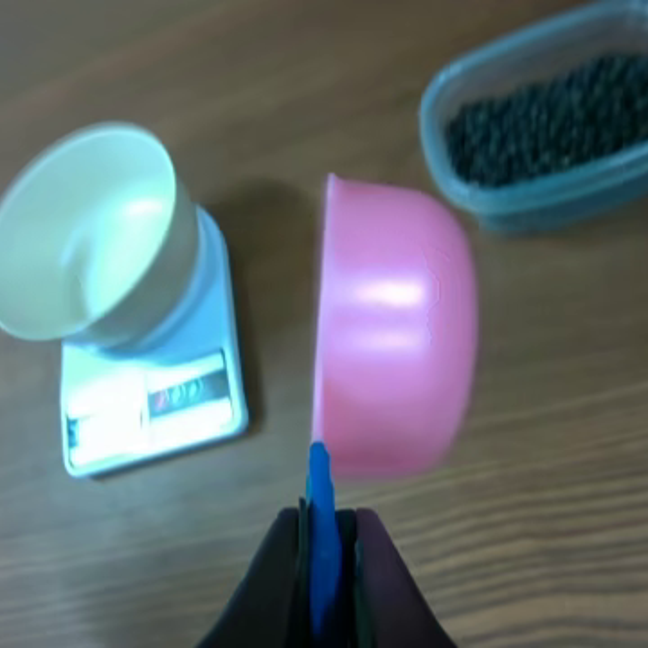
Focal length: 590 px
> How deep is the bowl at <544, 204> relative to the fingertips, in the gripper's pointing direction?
About 10.2 inches.
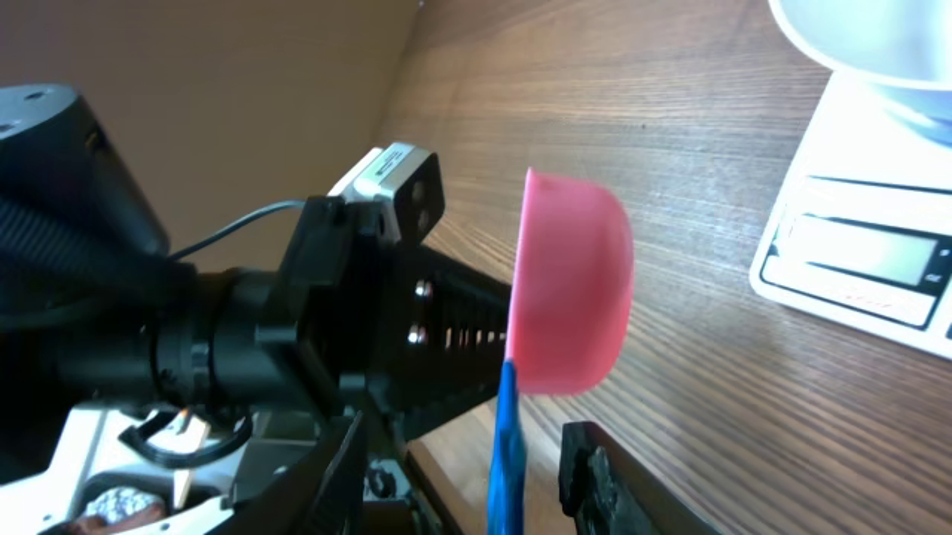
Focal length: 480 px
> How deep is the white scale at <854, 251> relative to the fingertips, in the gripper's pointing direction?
About 4.9 inches.
